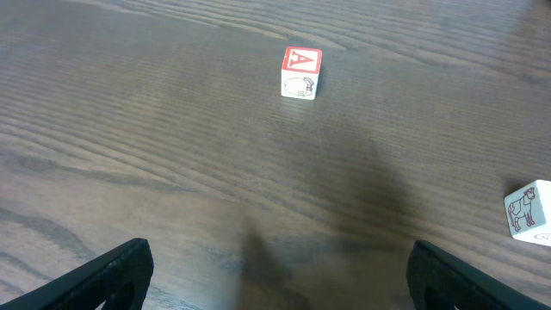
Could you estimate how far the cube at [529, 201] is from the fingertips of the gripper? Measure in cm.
Approximately 17.6 cm.

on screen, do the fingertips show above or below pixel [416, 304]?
Above.

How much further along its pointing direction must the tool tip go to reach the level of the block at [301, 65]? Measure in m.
Approximately 0.164 m.

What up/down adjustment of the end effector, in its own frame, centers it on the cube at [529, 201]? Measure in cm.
Down 3.0 cm.

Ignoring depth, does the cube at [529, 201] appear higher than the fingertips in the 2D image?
Yes.

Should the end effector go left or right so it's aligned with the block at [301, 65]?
Right.

